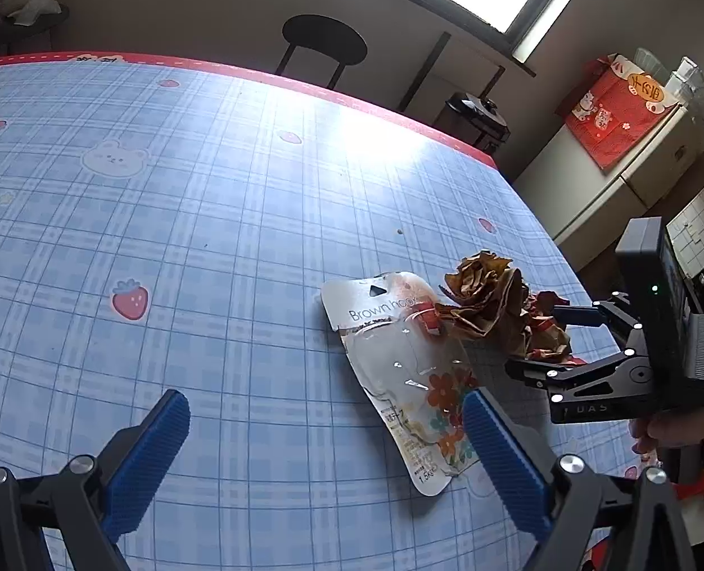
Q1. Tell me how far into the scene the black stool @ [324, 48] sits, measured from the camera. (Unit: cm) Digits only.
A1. 79.2

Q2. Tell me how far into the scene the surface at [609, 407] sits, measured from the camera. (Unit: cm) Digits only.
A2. 15.9

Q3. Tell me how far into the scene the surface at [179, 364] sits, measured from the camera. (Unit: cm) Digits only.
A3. 18.0

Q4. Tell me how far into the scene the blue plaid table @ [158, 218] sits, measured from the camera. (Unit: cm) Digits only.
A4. 22.7

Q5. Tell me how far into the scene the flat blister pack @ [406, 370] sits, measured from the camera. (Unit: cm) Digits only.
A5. 23.2

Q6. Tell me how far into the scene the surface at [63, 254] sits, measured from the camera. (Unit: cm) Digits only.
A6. 17.6

